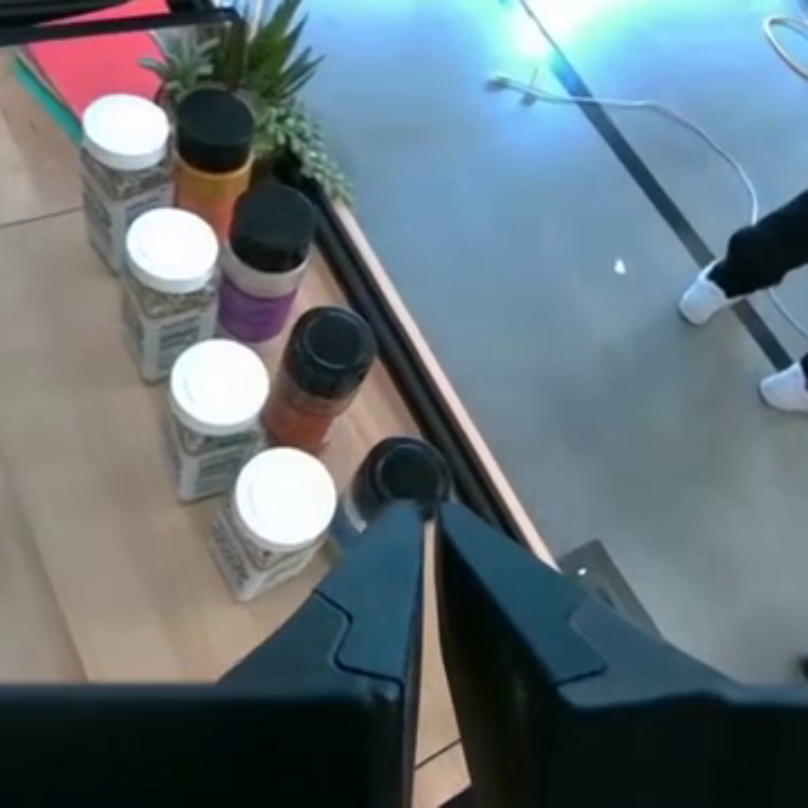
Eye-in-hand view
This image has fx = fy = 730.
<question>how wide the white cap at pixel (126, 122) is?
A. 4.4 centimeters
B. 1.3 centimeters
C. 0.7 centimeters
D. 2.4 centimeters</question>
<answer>A</answer>
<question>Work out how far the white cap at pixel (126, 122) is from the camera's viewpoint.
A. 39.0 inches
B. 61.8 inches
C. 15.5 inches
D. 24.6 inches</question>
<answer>C</answer>
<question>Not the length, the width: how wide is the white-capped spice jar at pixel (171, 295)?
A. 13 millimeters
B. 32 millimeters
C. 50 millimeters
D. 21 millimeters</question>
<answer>C</answer>
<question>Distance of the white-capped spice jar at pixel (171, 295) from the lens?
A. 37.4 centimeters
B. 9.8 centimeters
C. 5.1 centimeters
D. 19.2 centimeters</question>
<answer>A</answer>
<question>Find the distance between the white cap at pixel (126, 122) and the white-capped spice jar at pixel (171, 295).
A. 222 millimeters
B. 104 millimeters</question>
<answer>B</answer>
